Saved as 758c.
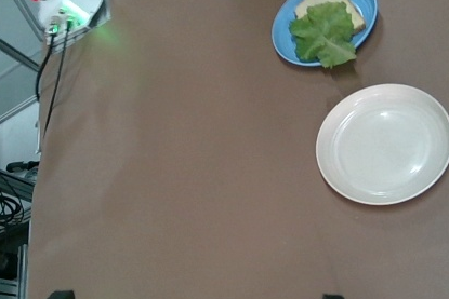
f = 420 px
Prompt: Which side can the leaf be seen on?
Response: Right.

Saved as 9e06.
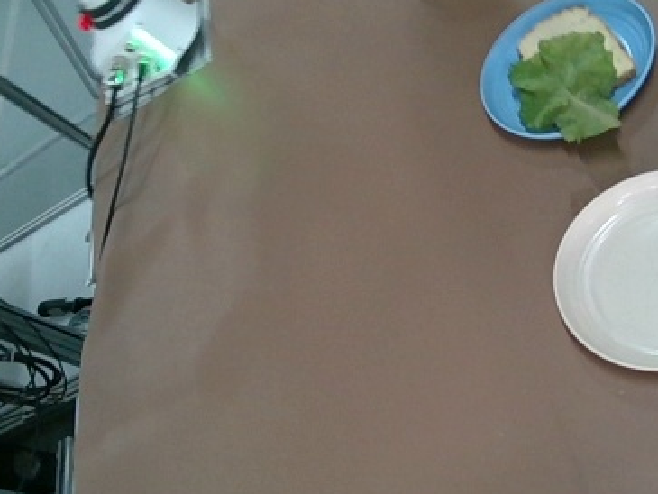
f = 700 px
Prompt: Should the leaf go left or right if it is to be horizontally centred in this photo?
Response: Left.

